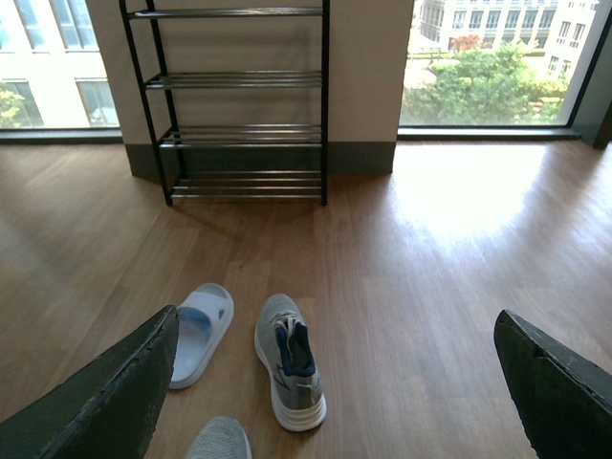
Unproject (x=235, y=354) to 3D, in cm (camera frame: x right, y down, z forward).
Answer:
(-13.1, 22.4, 70.9)

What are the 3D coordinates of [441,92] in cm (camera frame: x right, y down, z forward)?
(58.5, -61.5, 164.1)

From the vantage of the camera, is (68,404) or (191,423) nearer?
(68,404)

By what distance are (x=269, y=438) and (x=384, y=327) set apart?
0.306 metres

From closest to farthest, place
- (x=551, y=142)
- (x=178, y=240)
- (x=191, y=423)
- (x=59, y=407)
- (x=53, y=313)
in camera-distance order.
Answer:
(x=59, y=407) < (x=191, y=423) < (x=53, y=313) < (x=178, y=240) < (x=551, y=142)

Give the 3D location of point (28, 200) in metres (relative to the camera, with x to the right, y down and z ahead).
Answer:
(-0.893, -0.109, 1.212)

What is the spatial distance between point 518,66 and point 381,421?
1.599 metres

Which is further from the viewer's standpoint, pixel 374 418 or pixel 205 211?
pixel 205 211

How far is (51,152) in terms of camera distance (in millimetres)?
1561

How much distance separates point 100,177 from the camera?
135.6 cm

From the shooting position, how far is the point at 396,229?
1.067m

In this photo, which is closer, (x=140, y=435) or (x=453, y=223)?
(x=140, y=435)

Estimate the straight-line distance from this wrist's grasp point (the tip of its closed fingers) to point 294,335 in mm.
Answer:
478

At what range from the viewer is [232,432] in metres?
0.561

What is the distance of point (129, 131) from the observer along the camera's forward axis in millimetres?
1289

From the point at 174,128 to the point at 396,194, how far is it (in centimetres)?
76.3

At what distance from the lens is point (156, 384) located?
0.282 feet

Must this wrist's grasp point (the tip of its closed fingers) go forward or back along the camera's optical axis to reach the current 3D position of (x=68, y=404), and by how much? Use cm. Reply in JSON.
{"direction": "back", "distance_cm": 3.6}

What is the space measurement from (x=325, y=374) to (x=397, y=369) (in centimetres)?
12.9

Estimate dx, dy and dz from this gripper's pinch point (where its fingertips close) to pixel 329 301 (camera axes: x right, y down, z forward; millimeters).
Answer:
(42, 122, 719)

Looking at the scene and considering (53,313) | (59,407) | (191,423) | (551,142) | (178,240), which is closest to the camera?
(59,407)

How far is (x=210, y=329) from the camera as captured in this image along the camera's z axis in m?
0.715

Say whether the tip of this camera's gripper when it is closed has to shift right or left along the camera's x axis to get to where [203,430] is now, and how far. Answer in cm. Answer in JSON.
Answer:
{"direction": "left", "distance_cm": 16.3}

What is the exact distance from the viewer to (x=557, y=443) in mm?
78

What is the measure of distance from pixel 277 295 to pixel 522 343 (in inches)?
27.77

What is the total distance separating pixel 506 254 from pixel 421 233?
21.7cm

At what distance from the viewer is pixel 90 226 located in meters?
1.076
